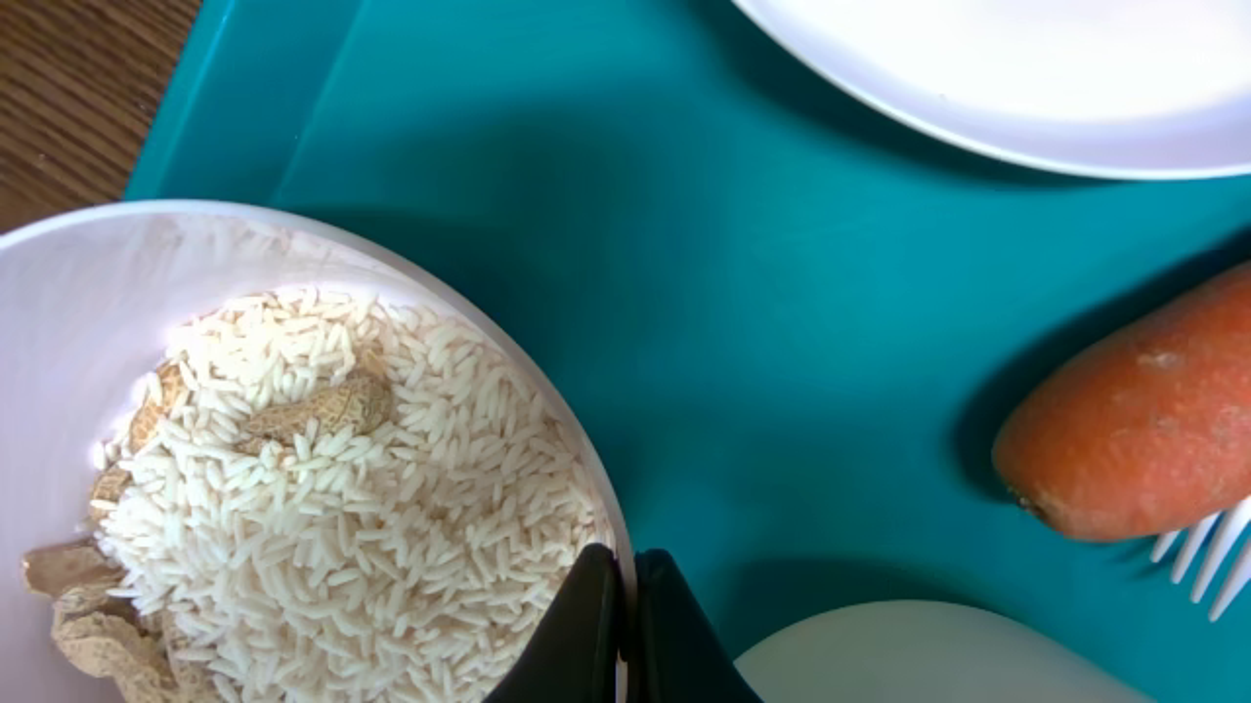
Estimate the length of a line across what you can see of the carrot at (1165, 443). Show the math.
Actual span ≈ 3.0 cm
Endpoints: (1108, 339), (1205, 514)
Span in pixels = sqrt((1205 - 1108)^2 + (514 - 339)^2) = 200 px
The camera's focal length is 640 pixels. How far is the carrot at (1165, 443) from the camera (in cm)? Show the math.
Depth = focal length * actual span / span in pixels = 640 * 3.0 / 200 = 9.6 cm
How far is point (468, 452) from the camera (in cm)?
11.7
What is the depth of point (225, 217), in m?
0.096
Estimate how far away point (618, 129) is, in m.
0.117
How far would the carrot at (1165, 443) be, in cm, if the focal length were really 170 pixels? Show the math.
Depth = focal length * actual span / span in pixels = 170 * 3.0 / 200 = 2.5 cm
